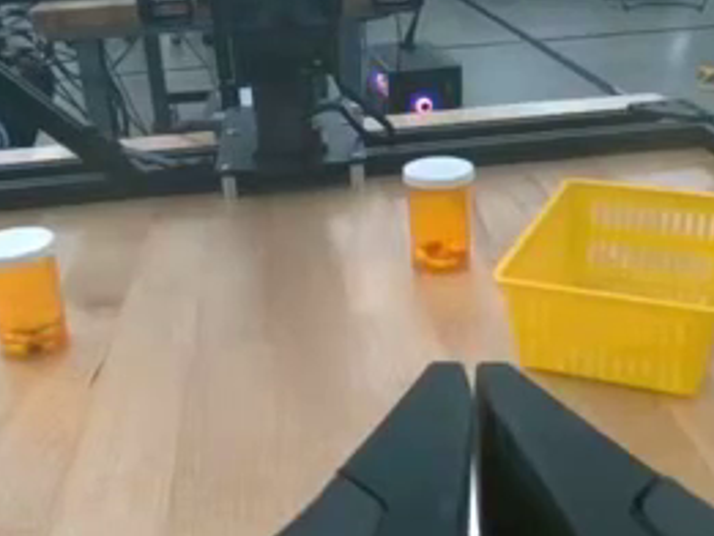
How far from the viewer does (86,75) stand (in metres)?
1.815

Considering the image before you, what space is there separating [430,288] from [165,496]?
9.12 inches

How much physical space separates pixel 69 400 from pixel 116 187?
31.8 cm

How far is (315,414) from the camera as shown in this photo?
439 mm

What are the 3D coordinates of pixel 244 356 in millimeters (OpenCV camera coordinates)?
(-63, 50, 495)

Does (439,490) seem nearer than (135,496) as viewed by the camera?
Yes

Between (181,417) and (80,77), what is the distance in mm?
1540

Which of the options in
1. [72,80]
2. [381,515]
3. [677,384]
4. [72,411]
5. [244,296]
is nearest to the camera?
[381,515]

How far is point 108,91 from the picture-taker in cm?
189.3

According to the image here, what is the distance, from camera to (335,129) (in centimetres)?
78.2

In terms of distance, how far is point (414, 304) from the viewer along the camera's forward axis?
0.540 meters

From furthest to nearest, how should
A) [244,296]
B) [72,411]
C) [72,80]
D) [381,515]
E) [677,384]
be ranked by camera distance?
[72,80]
[244,296]
[72,411]
[677,384]
[381,515]

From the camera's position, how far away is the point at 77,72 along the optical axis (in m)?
1.849

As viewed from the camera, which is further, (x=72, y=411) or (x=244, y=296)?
(x=244, y=296)

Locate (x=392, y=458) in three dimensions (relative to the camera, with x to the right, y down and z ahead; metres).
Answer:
(0.003, 0.017, 0.076)

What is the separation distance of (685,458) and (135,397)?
27.5 cm

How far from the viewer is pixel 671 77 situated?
3.932 meters

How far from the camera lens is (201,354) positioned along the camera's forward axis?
1.644 feet

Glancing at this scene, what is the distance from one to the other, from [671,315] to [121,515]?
0.264 m

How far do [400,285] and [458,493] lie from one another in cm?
49.5

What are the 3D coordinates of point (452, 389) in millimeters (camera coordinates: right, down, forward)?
(10, 13, 94)

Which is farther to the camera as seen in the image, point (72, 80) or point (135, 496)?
point (72, 80)

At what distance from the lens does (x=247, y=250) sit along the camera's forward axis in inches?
25.07
